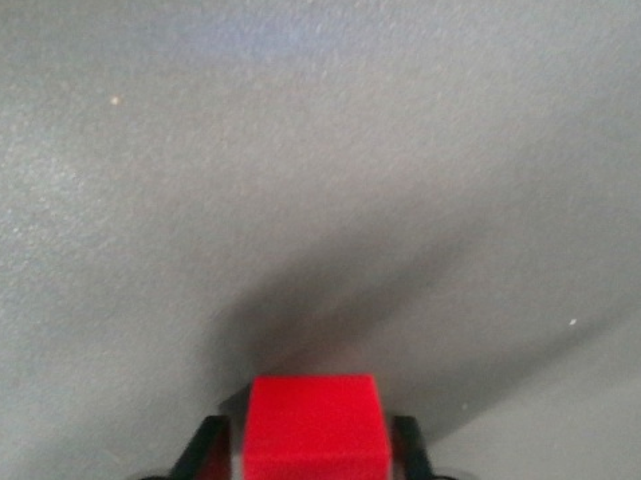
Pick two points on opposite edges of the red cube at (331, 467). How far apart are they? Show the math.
Physical size ≈ 3.6 cm
Endpoints: (244, 471), (388, 466)
Size in the image = √((388 - 244)² + (471 - 466)²) = 144 px
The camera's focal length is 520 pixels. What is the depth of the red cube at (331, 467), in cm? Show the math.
Depth = focal length · physical size / size in the image = 520 · 3.6 / 144 = 13.0 cm
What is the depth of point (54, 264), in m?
0.138
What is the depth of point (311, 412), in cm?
14.1
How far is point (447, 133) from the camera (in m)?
0.137
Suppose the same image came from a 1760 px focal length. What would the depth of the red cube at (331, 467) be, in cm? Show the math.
Depth = focal length · physical size / size in the image = 1760 · 3.6 / 144 = 44.0 cm
